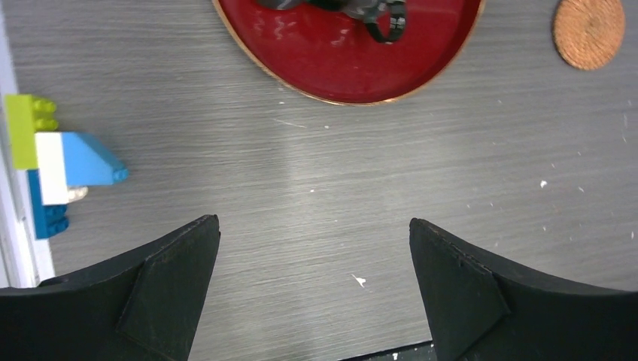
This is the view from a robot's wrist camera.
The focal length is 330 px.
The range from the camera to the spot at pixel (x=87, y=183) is 11.5 inches.
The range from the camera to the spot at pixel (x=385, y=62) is 14.3 inches.
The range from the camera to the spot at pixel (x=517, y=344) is 2.7 inches.
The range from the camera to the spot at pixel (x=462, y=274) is 3.7 inches.
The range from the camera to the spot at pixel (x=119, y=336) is 3.0 inches.
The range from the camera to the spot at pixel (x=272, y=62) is 13.3 inches.
